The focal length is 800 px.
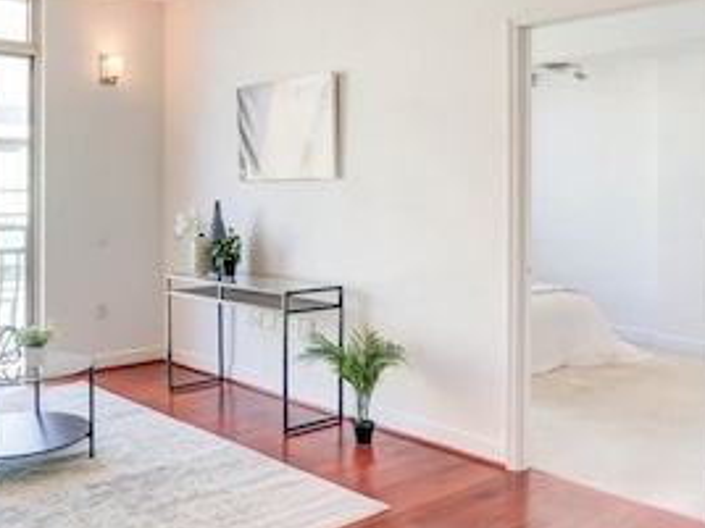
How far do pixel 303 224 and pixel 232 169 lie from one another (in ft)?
2.94

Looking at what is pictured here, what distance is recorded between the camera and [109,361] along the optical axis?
19.8ft

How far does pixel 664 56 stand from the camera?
6924 mm

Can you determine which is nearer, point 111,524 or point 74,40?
point 111,524

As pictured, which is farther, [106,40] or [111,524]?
[106,40]

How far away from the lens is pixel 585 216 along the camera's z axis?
7.47m

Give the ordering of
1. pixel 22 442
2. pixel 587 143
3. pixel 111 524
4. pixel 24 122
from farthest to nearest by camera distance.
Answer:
pixel 587 143 > pixel 24 122 > pixel 22 442 > pixel 111 524

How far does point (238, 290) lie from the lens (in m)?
4.83

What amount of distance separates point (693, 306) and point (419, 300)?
11.3 feet

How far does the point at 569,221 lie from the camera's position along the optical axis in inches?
299

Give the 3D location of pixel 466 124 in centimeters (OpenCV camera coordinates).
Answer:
(57, -70, 400)

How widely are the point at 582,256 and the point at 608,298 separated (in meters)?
0.47

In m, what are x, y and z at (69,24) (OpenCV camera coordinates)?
(-2.06, -1.75, 5.75)

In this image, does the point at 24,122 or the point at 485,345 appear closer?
the point at 485,345

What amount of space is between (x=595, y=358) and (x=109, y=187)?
3976mm

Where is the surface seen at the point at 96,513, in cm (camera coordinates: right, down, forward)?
(-105, 102, 325)

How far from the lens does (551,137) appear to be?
7.71m

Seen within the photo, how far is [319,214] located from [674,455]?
7.90ft

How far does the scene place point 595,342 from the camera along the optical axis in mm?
6282

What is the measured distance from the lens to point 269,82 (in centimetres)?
519

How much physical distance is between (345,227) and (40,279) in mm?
2436

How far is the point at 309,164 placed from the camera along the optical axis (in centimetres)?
491

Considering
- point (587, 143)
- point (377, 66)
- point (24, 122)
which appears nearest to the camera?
point (377, 66)
